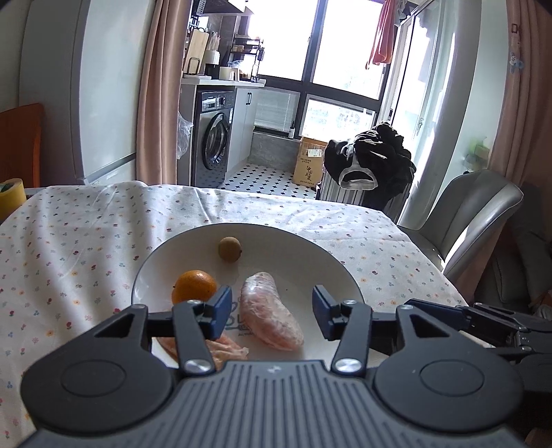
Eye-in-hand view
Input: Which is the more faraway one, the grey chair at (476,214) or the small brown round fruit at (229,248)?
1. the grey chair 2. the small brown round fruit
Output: 1.
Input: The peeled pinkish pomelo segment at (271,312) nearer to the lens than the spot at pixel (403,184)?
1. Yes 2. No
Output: 1.
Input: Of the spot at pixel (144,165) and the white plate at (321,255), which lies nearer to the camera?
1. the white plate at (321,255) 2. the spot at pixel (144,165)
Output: 1.
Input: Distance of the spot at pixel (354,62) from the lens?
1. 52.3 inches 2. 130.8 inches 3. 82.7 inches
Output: 3.
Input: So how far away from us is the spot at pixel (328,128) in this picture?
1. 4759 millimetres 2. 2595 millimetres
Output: 2.
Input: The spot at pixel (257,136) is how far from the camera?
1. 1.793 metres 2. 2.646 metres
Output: 2.
